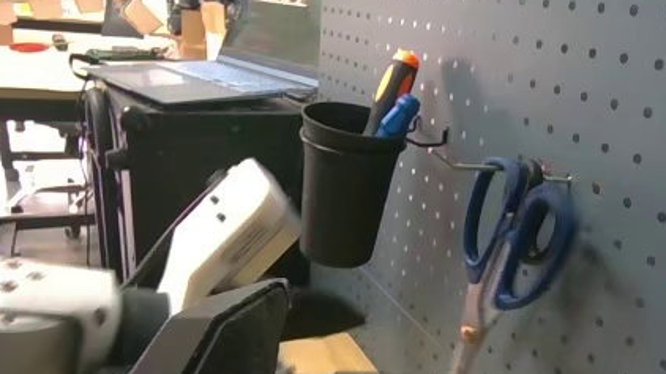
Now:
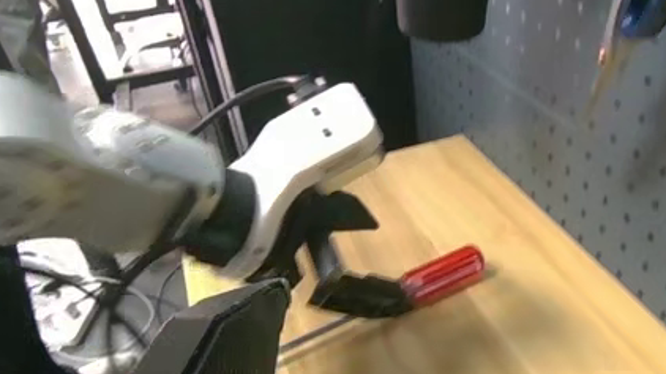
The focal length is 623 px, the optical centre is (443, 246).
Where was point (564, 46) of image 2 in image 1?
[435, 279]
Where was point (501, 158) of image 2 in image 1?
[378, 359]
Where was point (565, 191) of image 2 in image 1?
out of view
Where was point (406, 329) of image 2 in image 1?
out of view
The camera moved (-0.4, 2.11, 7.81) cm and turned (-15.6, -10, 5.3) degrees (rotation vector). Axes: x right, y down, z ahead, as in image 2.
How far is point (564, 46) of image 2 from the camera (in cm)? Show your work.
In image 1: (435, 279)
Lens distortion: small
Corrected for the turn = (435, 279) rotated by (15.6, 10, -5.3) degrees = (541, 102)
Shift in y = 102 - 46 = 56 px
Pixels from centre = 102 - 246 = -144 px
Depth = (focal length × move down - pixels from centre × move ahead) / shift = (623 × 2.11 - (-144) × 7.81) / 56 = (1314.53 - (-1124.64)) / 56 = 2439.17 / 56 = 43.6 cm
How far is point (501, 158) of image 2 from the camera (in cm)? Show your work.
In image 1: (378, 359)
Lens distortion: small
Corrected for the turn = (378, 359) rotated by (15.6, 10, -5.3) degrees = (490, 188)
Shift in y = 188 - 158 = 30 px
Pixels from centre = 188 - 246 = -58 px
Depth = (focal length × move down - pixels from centre × move ahead) / shift = (623 × 2.11 - (-58) × 7.81) / 30 = (1314.53 - (-452.98)) / 30 = 1767.51 / 30 = 58.9 cm
